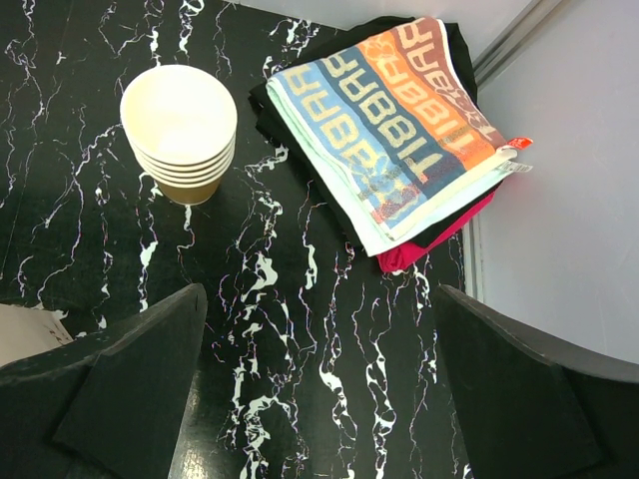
Is the surface at (210,459) less than 55cm from the camera? (Y/N)
Y.
What's nearer the camera in this picture, the surface at (525,362) or the surface at (397,249)? Tell me briefly.
It's the surface at (525,362).
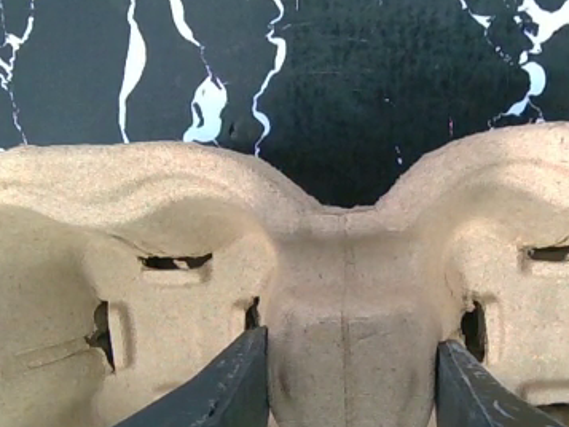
Is the surface at (447,314) less than 30cm from the camera? (Y/N)
Y.
What's nearer the camera in this picture, the surface at (19,268) or the surface at (391,77)? Tell me briefly.
It's the surface at (19,268).
